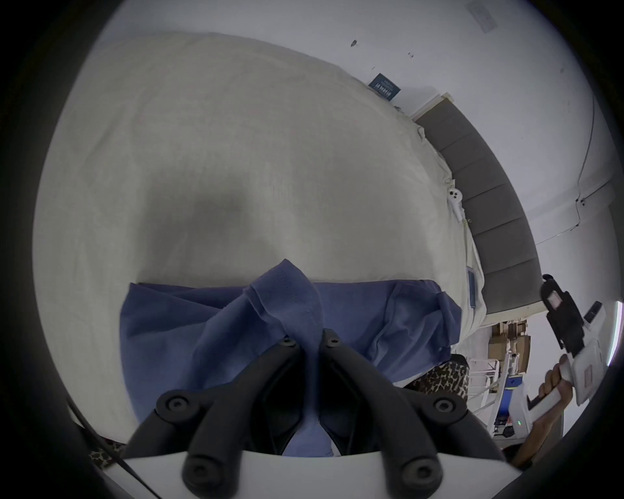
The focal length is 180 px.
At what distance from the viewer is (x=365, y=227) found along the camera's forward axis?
27.1 cm

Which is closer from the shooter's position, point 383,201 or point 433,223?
point 383,201

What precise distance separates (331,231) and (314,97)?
13.41 inches

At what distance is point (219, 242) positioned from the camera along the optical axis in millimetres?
161

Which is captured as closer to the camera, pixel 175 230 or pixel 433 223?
pixel 175 230

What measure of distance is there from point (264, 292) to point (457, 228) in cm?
70.5

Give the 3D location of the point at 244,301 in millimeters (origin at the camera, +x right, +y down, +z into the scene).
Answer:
(-48, 37, 121)

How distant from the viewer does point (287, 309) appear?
117 mm

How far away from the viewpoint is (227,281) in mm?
155

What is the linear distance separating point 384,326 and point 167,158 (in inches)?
12.44

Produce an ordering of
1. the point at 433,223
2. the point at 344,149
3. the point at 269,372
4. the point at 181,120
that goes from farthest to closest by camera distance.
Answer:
the point at 433,223 → the point at 344,149 → the point at 181,120 → the point at 269,372

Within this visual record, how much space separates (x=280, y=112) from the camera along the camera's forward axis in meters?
0.257

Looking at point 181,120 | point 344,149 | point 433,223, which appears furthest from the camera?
point 433,223

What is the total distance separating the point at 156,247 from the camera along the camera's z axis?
127 mm

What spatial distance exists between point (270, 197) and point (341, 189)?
11.7 cm

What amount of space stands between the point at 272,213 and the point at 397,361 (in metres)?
0.225

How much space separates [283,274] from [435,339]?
23.6 centimetres

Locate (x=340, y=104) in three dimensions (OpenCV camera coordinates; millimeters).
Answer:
(72, -377, 378)

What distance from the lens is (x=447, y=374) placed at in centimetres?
29.9

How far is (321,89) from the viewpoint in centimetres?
36.7

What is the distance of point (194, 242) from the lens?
14.8 cm

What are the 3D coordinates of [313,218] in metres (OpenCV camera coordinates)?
(0.002, -0.039, 0.226)

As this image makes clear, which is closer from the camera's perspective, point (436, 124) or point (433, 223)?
point (433, 223)
